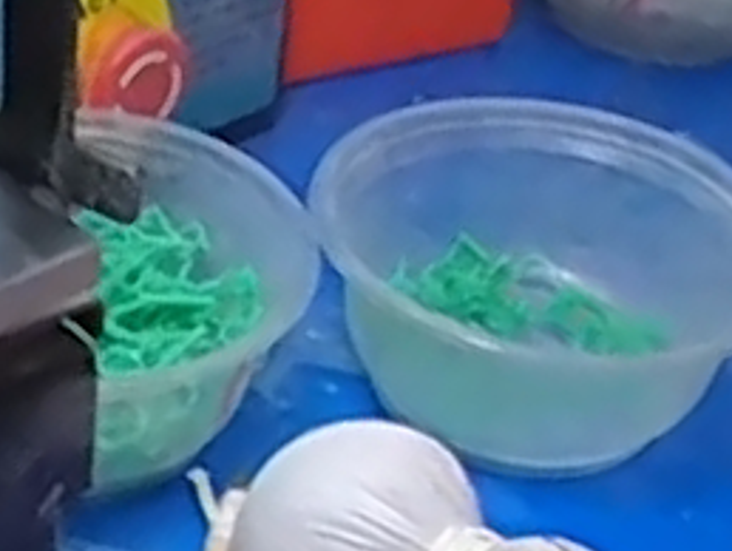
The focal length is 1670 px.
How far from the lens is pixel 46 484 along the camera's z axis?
1.099 ft

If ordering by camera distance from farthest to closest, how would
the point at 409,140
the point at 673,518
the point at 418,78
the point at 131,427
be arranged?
the point at 418,78, the point at 409,140, the point at 673,518, the point at 131,427

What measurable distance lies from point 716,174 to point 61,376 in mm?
257

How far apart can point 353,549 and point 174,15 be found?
0.223 m

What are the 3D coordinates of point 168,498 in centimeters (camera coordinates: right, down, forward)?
(-5.4, 6.1, 45.2)

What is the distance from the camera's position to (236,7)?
572mm

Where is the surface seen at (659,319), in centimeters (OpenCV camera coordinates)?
(8.9, 1.4, 51.8)

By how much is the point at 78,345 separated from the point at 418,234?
0.217 metres

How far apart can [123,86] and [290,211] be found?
73mm

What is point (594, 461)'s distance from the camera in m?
0.475

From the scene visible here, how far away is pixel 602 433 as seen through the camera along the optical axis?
468 millimetres

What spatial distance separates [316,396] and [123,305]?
7.5 centimetres

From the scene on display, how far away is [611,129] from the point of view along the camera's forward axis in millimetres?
535

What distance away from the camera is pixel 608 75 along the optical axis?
2.326 feet

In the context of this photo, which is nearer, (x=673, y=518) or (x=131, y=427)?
(x=131, y=427)

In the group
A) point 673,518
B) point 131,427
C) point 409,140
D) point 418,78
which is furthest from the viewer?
point 418,78

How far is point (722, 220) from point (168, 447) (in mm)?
184

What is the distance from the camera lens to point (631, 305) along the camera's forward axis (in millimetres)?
531

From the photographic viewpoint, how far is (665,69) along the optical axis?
0.711 m

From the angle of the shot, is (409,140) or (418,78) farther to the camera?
(418,78)

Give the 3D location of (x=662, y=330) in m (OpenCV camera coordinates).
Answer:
(0.089, 0.017, 0.513)

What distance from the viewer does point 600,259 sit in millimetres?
537

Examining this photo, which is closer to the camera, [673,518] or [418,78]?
[673,518]
